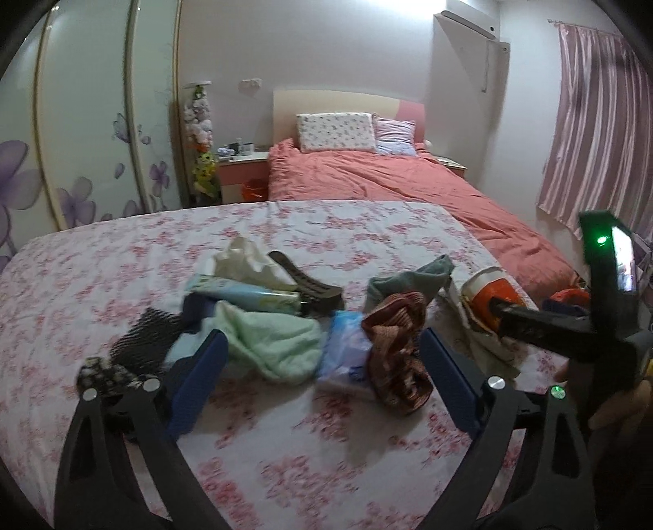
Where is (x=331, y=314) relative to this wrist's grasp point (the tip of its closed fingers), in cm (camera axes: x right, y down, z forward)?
(0.6, 1.1, 10.7)

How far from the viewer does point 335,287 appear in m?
0.246

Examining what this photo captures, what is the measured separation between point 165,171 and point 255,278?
6.372 ft

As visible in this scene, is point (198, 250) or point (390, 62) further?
point (390, 62)

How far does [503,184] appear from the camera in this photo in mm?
2308

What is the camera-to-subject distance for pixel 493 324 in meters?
0.206

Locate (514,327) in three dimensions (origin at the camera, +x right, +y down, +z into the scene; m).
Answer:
(0.143, 0.046, 0.146)

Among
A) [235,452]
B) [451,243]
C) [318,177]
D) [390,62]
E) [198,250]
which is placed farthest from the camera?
[390,62]

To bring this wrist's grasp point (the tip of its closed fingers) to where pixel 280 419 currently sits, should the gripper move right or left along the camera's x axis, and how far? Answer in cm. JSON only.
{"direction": "left", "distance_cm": 3.2}

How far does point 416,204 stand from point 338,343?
0.395 m

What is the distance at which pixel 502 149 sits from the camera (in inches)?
85.75

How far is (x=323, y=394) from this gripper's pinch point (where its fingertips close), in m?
0.078

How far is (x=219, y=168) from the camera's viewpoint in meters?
1.783

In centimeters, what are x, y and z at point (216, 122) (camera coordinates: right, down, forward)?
(-95.5, -127.3, 178.8)

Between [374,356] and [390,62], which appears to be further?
[390,62]

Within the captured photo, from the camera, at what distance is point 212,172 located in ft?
6.129

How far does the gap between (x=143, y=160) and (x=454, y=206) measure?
190.2 cm

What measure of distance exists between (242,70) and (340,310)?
2.291 metres

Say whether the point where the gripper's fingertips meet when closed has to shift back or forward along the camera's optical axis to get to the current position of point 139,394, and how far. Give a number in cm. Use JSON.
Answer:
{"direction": "back", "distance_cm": 7.4}

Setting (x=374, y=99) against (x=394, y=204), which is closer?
(x=394, y=204)

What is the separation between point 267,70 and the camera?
1.613 metres

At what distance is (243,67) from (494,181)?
9.767ft

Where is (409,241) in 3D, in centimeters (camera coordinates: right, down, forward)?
(12.7, -3.8, 36.3)

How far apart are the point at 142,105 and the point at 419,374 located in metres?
1.878

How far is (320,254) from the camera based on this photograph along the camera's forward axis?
32.1cm

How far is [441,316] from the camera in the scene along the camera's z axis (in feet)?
0.806

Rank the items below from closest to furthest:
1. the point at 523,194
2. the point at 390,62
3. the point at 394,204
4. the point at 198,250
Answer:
the point at 198,250
the point at 394,204
the point at 390,62
the point at 523,194
